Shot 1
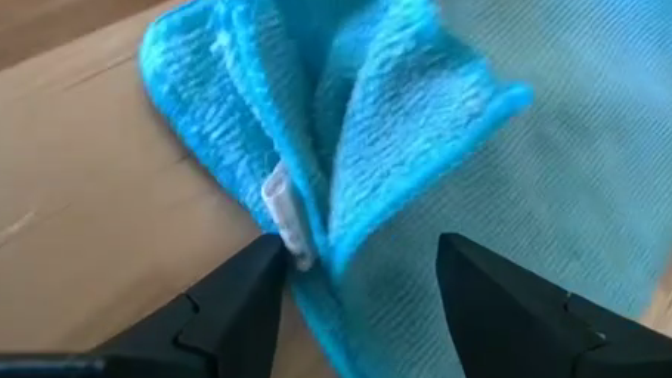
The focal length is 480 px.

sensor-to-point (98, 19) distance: 4 in.
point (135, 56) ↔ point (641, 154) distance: 6 in.
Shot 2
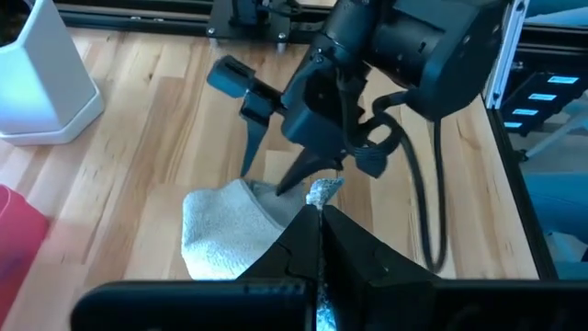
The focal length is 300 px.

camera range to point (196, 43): 18 in.
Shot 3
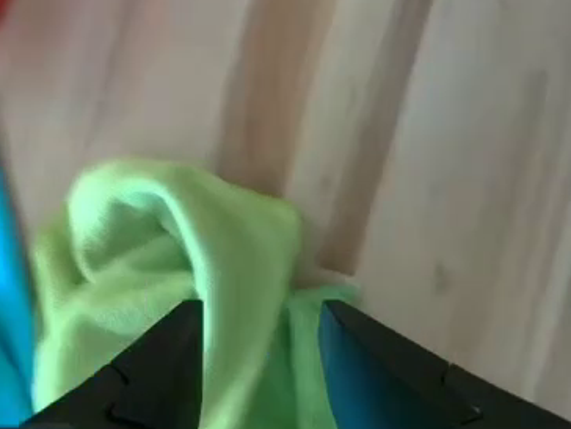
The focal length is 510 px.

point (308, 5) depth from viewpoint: 10 in.
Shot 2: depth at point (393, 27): 9 in.
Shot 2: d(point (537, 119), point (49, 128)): 32 in.
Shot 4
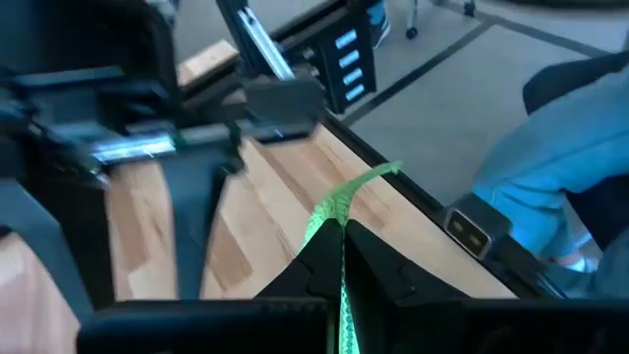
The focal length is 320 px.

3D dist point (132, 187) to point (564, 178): 30 in.
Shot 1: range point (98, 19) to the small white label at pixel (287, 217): 2 in.
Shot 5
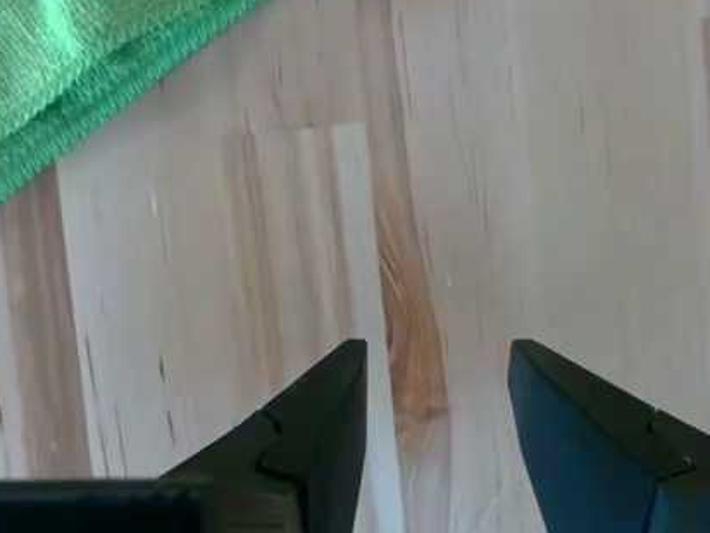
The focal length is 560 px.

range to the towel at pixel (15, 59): 6 in.
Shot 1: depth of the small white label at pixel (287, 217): 4 in.
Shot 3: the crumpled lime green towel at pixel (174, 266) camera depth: 9 in.
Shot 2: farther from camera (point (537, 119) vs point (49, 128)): Point (537, 119).
